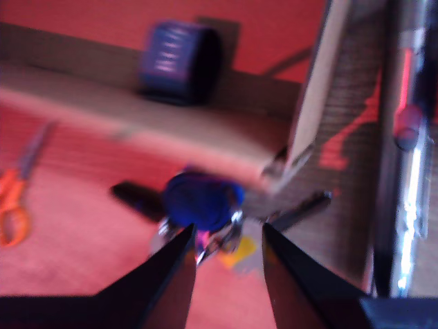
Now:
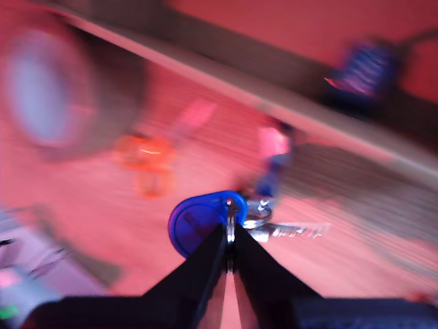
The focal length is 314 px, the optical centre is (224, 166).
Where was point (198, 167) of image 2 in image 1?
[48, 198]
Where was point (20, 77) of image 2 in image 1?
out of view
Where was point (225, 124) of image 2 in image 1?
[67, 141]
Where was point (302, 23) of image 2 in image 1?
[121, 10]
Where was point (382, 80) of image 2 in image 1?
[192, 57]
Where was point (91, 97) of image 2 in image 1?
out of view
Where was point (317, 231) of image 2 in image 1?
hidden
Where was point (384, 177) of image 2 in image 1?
hidden
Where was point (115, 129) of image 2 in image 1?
out of view
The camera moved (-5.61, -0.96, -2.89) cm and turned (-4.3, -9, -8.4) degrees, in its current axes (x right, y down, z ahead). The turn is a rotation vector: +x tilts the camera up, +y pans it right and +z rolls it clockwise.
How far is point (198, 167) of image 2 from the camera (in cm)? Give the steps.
Match in image 1: (48, 198)
Lens distortion: small
With the camera's turn undone = (48, 198) rotated by (4.3, 9, 8.4) degrees = (107, 152)
Parallax in x = 107 - 198 = -91 px
Pixels from centre = 107 - 224 = -117 px
Depth = (focal length · move right - pixels from centre · move ahead) / parallax = (314 · (-5.61) - (-117) · (-2.89)) / (-91) = (-1761.54 - 338.13) / (-91) = -2099.67 / (-91) = 23.1 cm
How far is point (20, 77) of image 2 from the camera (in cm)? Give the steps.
Match in image 1: out of view, so can't triangulate
Depth by eye ≈ 24.6 cm
